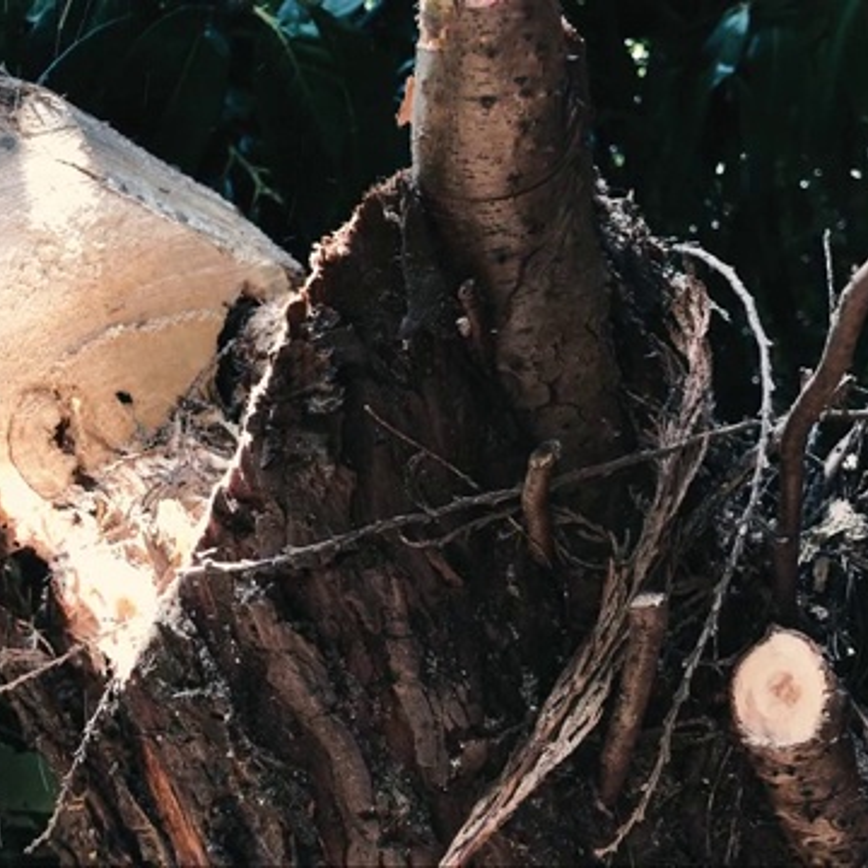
Looking at this picture, how long is the wood splinter near (632,690) in m? Digits only. Answer: 0.12
How far away does the broken branch stub near (54,319) sit from the point where this was shot in m? Digits only. Answer: 1.45
